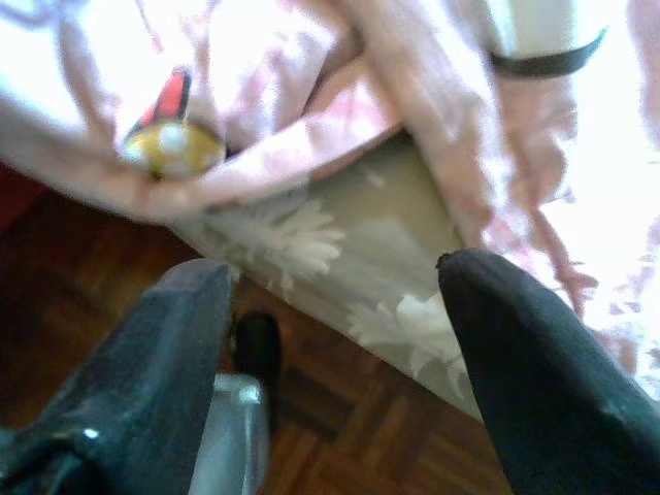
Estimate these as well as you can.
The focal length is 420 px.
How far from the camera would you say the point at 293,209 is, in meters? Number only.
0.258
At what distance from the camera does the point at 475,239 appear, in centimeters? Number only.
24.1
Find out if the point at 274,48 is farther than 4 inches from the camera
Yes.
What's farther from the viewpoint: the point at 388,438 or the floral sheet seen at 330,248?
point at 388,438
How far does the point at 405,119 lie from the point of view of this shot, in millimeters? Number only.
209
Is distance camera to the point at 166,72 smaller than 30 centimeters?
Yes.
